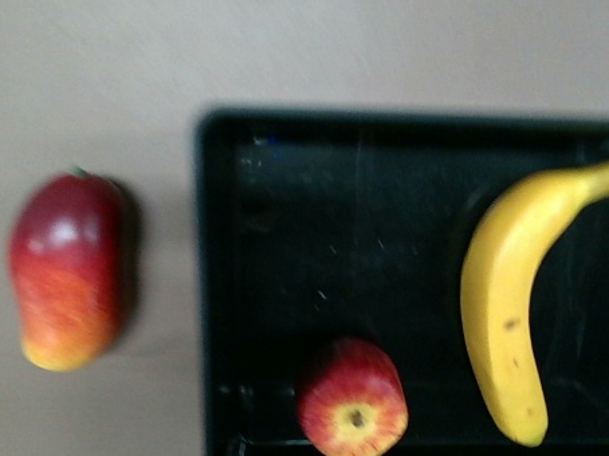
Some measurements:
the red-and-yellow oval fruit end-to-end length: 4.2 inches
